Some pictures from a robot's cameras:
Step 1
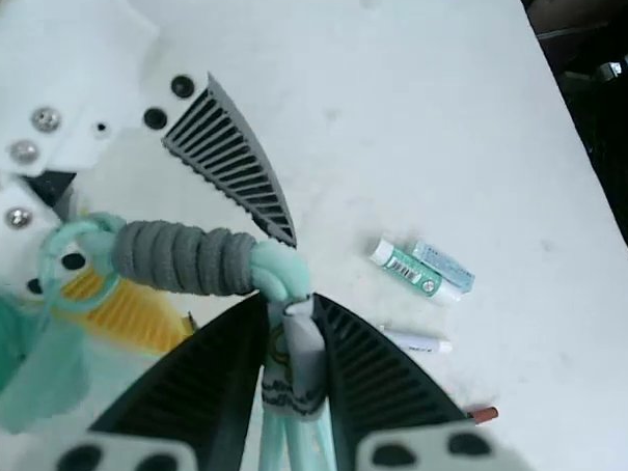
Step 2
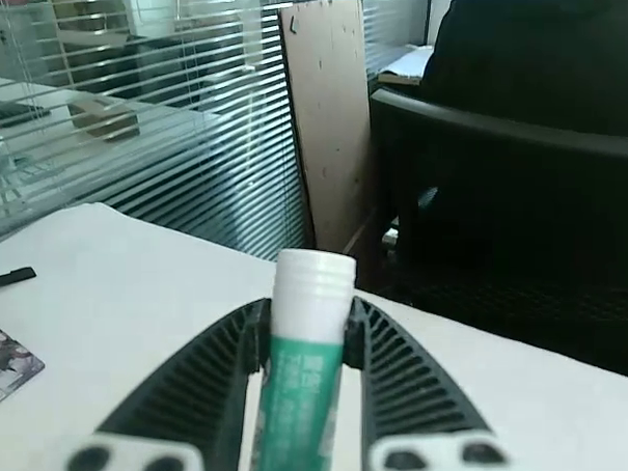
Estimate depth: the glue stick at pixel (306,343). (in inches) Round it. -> about 5 inches
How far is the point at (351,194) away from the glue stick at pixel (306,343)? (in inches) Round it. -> about 54 inches
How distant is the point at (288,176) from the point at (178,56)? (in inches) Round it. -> about 20 inches
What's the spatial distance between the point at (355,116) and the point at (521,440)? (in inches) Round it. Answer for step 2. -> about 47 inches
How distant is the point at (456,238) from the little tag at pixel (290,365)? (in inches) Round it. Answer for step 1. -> about 12 inches
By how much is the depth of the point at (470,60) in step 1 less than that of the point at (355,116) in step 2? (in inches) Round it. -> 40 inches
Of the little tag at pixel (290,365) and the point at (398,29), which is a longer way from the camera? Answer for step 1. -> the point at (398,29)
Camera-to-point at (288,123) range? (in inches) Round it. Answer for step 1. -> about 14 inches
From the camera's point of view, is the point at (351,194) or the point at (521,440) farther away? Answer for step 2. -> the point at (351,194)
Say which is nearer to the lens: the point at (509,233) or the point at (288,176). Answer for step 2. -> the point at (509,233)
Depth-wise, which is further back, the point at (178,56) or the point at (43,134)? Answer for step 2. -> the point at (178,56)
